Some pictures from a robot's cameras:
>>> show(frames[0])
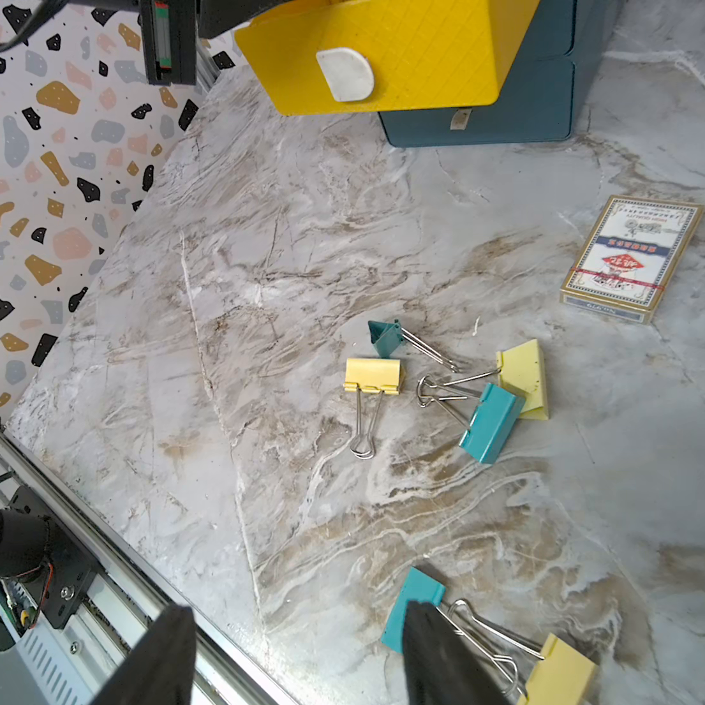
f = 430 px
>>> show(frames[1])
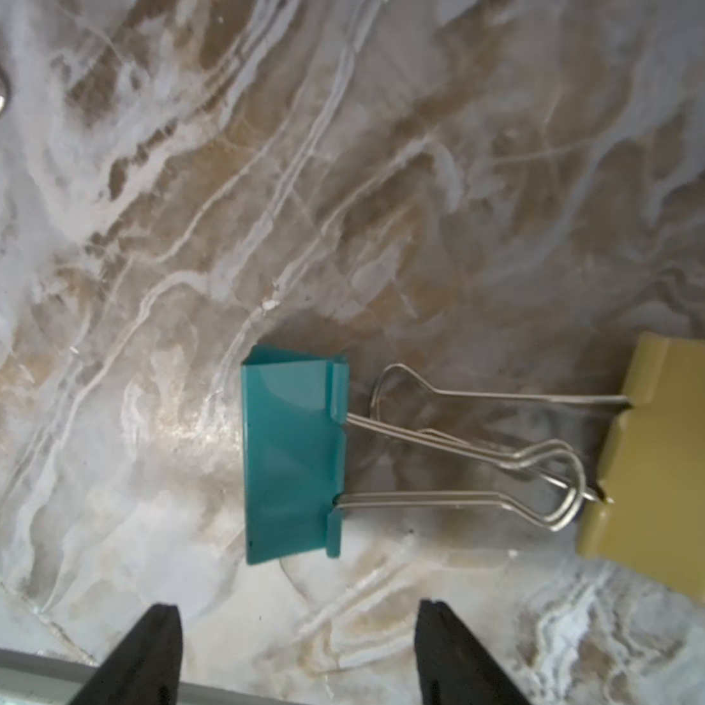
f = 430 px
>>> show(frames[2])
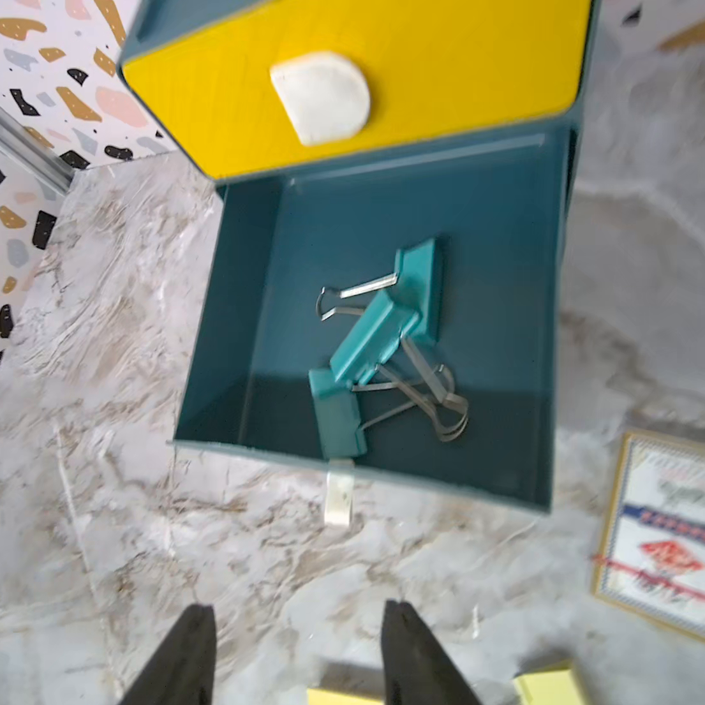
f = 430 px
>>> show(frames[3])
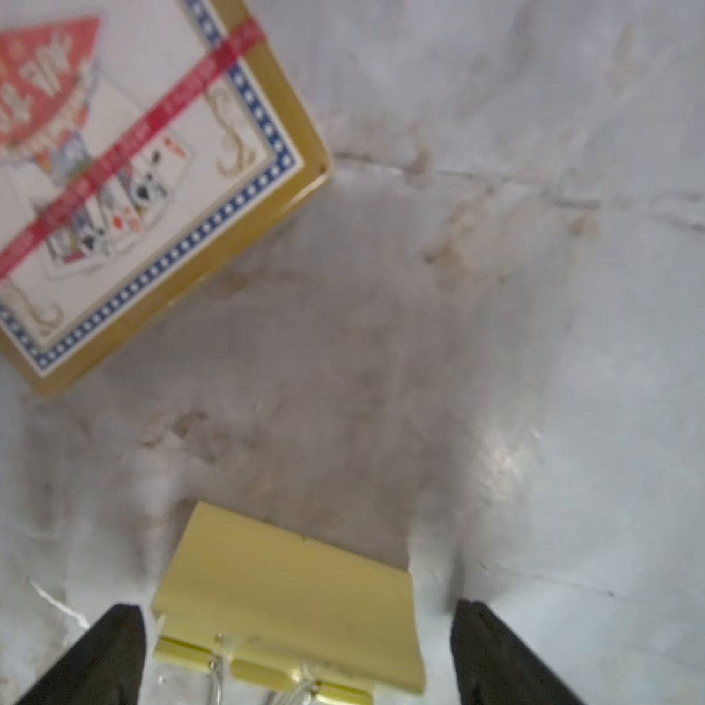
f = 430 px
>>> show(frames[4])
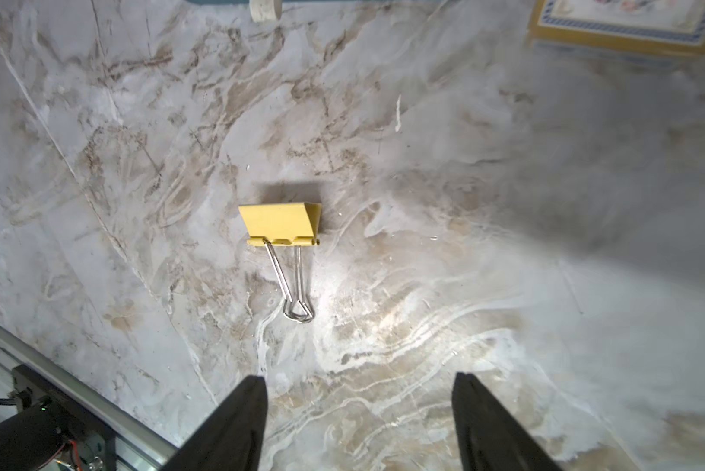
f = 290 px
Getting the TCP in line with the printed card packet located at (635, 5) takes 9.8 centimeters right and 10.7 centimeters up.
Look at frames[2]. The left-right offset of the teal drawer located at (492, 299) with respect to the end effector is 10.5 centimeters right.
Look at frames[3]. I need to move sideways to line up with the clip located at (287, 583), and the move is 0.3 centimeters left.
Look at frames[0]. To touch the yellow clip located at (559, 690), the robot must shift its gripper 14.3 centimeters right, 16.2 centimeters down and 8.0 centimeters forward.
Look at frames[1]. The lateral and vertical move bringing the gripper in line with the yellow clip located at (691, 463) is 8.1 centimeters right and 3.4 centimeters up.
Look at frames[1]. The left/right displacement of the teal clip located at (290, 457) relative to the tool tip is 0.3 centimeters left.
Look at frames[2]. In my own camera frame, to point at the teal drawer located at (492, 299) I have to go up.
